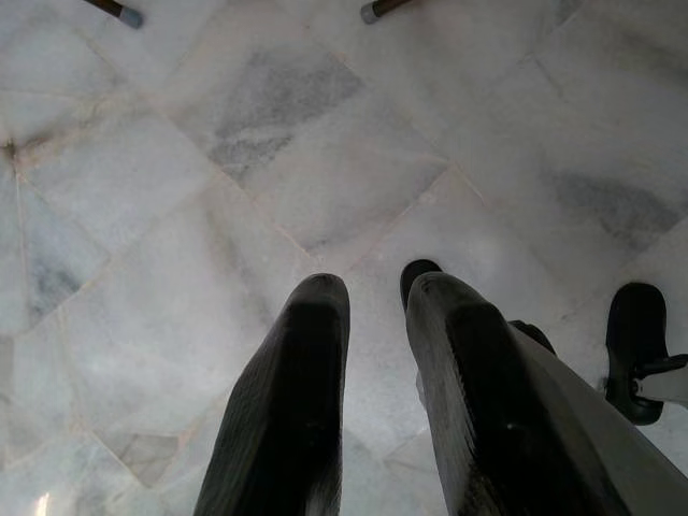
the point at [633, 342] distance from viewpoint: 61.1 cm
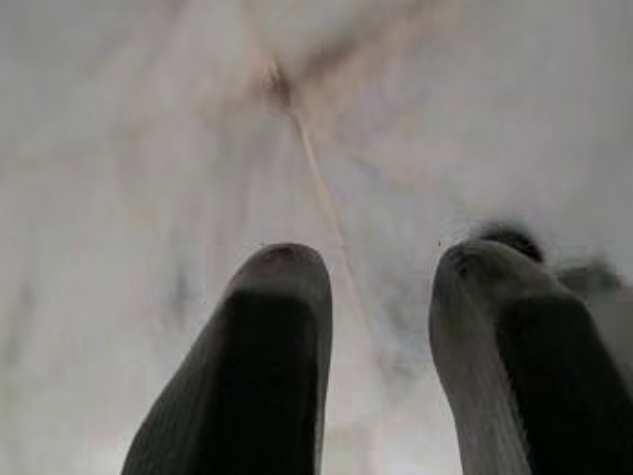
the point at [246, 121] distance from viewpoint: 69.3 cm
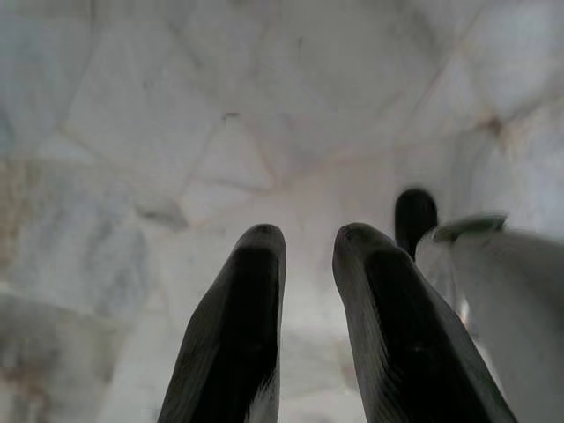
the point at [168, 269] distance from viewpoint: 75.1 cm
